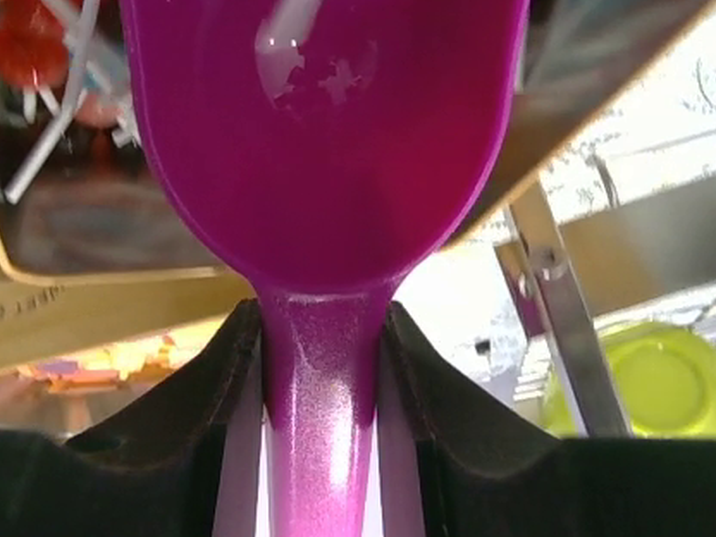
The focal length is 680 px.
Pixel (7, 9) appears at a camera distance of 4.7 in.
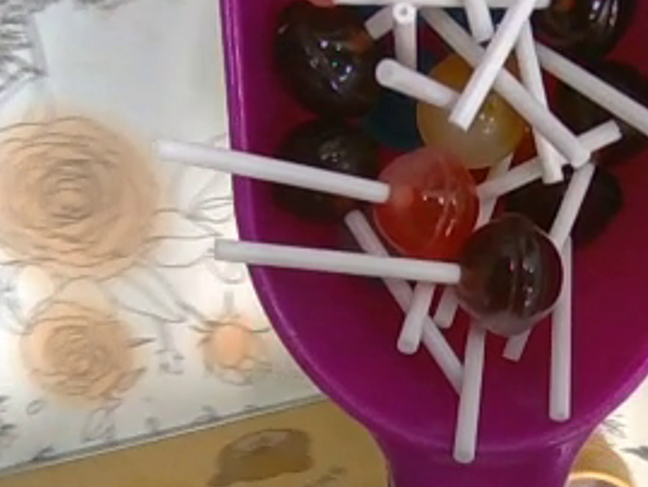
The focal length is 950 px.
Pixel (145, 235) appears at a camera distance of 9.6 in.
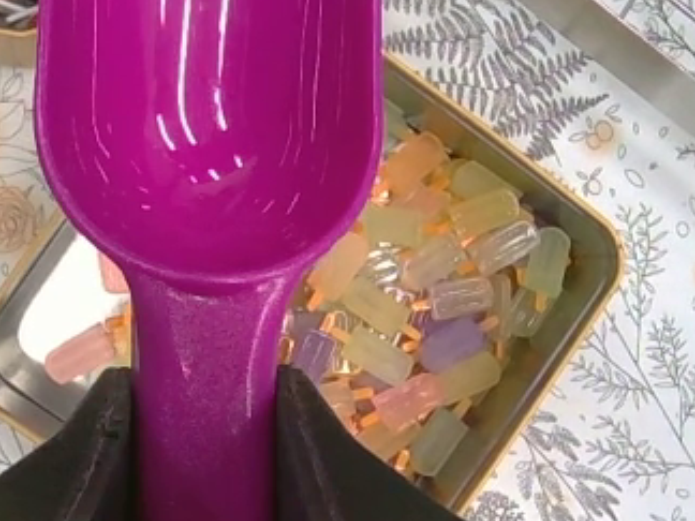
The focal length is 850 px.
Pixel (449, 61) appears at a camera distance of 14.5 in.
